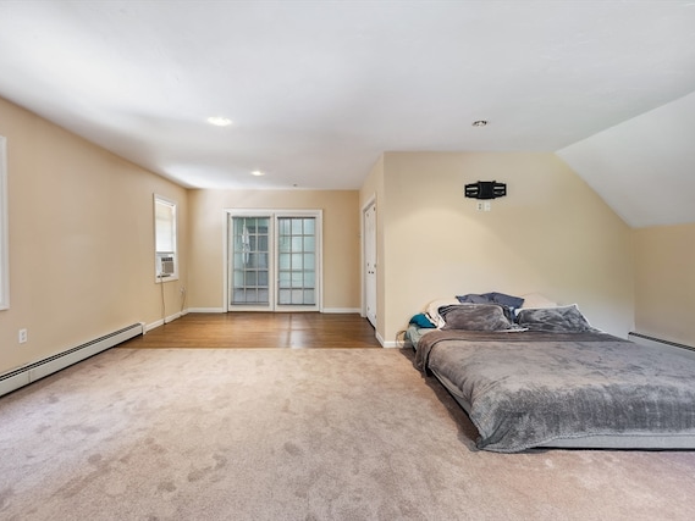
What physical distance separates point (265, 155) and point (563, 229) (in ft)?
12.7

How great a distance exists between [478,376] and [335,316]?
161 inches

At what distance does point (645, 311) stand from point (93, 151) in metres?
6.83

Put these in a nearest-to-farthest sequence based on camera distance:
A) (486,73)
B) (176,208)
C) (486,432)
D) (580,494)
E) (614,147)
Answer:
(580,494) < (486,432) < (486,73) < (614,147) < (176,208)

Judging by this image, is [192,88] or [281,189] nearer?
[192,88]

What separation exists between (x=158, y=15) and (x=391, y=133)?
2289 mm

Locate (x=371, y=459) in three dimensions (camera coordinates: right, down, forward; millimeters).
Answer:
(135, 1131, 1916)

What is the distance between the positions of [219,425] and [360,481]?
1067 millimetres

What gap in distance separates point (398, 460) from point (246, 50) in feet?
8.56

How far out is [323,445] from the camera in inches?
80.0

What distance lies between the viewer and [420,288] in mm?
4172

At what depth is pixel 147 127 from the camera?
10.7 feet

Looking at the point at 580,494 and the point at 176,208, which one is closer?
the point at 580,494

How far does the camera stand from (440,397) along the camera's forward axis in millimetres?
2784

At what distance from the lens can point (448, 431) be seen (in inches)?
88.9

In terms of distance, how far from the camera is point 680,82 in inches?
101

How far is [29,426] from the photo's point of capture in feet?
7.09

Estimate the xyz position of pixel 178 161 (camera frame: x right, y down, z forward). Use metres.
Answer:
(-2.29, -1.34, 4.47)

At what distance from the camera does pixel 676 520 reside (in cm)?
153

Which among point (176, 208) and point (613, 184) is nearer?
point (613, 184)

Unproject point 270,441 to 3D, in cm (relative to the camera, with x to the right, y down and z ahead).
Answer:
(-48, 112, 207)

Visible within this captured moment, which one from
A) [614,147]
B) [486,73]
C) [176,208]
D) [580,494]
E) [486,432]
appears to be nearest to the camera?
[580,494]

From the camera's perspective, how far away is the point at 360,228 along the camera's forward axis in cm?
639
